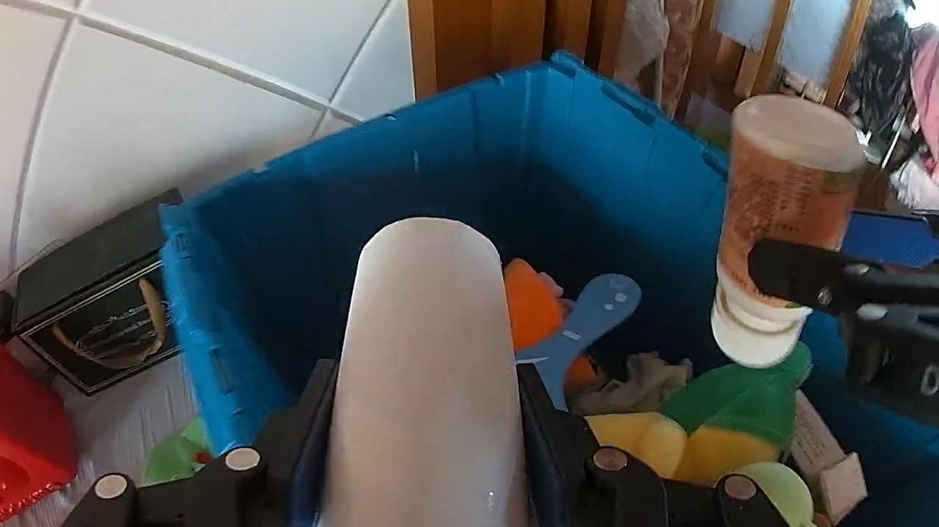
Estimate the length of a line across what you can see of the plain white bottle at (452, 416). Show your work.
Real size ≈ 4.2 cm
Edges: (332, 416), (521, 416)
Apparent size = 521 − 332 = 189 px
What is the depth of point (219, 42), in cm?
50.1
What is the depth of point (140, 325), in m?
0.484
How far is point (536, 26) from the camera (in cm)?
64.9
